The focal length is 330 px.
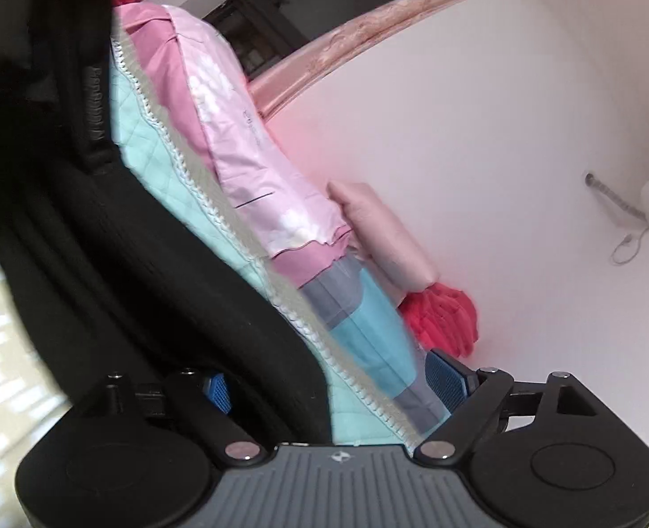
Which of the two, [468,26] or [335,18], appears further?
[335,18]

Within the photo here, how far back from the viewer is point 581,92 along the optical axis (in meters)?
1.103

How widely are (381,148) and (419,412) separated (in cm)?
103.8

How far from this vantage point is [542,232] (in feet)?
4.148

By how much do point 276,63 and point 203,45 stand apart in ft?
1.850

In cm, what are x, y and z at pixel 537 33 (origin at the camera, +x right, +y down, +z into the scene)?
(106.3, -118.6, 110.6)

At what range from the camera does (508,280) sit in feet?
4.322

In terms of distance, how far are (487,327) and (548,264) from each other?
42.0 centimetres

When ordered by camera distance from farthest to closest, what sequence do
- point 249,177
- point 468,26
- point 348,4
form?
point 348,4 > point 468,26 > point 249,177

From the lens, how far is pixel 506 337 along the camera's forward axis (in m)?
1.304

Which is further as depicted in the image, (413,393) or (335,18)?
(335,18)

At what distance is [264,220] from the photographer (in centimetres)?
74.4

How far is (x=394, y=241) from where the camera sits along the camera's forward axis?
3.443 ft

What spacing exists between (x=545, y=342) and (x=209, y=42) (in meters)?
1.704

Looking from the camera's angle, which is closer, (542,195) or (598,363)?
(598,363)

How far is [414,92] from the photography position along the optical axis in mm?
1279

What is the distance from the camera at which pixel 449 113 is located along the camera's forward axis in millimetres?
1267

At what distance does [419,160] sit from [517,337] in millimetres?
883

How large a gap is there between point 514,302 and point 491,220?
1.280 ft

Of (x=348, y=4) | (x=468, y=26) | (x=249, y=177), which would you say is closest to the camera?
(x=249, y=177)

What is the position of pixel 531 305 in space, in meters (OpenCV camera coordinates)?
(0.955, 0.187, 1.309)

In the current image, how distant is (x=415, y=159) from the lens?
131.7 cm

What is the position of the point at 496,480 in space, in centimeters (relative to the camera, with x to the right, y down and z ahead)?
(2.9, 3.7, 4.2)
